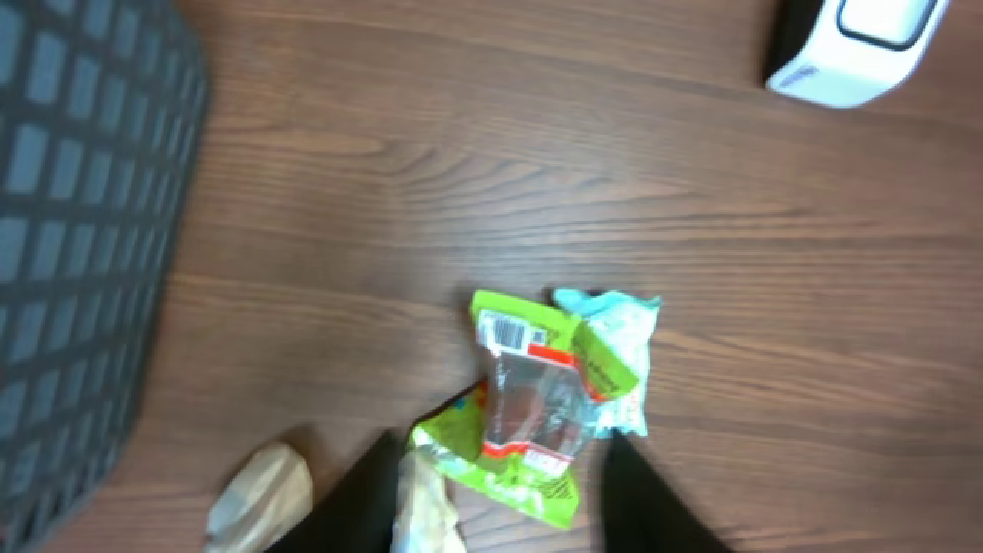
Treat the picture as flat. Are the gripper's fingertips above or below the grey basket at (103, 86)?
below
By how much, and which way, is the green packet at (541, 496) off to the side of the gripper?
right: 37 millimetres
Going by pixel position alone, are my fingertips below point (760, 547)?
no
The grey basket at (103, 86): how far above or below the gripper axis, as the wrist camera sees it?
up: 51 millimetres
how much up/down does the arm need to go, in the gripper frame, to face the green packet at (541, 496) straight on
down: 247 millimetres
